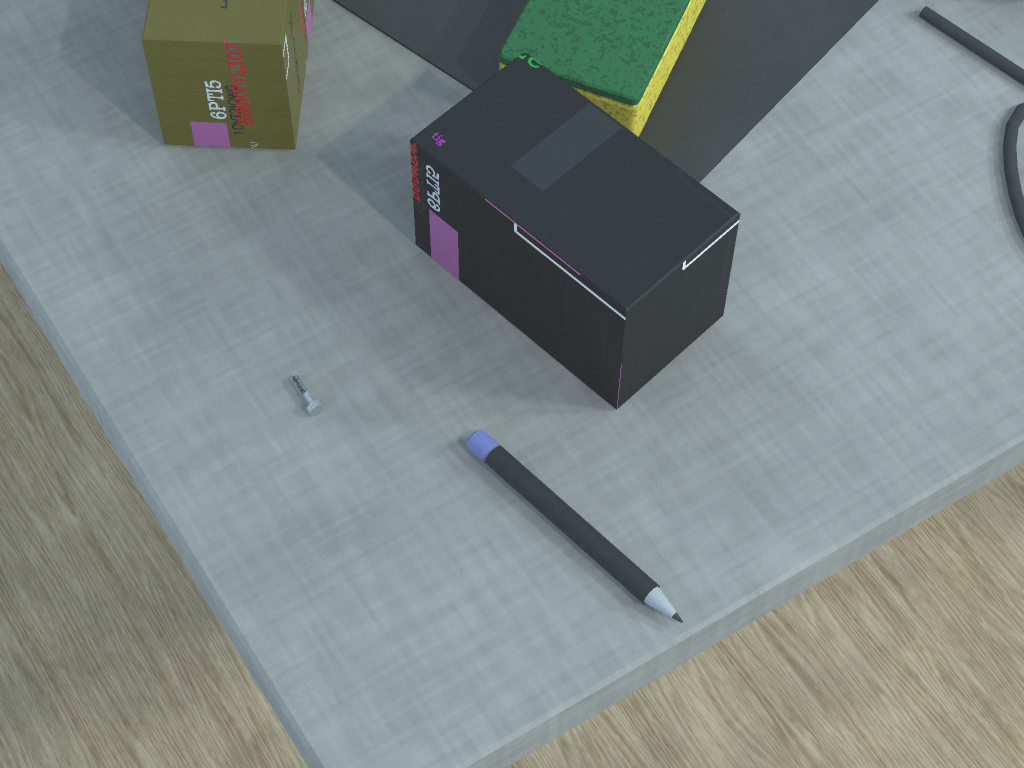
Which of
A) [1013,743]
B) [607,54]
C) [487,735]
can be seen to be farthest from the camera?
[1013,743]

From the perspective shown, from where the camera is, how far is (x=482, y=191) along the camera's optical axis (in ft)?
2.738

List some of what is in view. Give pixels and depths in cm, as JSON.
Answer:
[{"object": "box", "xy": [572, 227], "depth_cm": 82.5}, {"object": "pen", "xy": [570, 523], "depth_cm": 82.8}]

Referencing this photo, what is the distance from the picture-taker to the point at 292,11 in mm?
908

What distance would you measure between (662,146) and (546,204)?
0.129 m

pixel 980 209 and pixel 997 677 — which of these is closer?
pixel 980 209

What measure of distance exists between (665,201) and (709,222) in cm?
2.0

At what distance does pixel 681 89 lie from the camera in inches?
37.80

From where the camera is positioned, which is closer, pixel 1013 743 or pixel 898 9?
pixel 898 9

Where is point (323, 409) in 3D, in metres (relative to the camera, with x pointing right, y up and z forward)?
(-0.080, -0.011, 0.865)

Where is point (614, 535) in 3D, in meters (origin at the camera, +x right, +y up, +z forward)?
(0.042, -0.062, 0.836)

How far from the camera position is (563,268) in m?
0.821

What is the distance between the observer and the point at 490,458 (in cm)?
84.5

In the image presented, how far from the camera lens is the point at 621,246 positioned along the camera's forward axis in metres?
0.820

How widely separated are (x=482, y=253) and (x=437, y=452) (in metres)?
0.087

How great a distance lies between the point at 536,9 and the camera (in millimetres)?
939

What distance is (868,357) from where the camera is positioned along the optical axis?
0.883m

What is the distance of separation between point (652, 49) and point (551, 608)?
0.882 feet
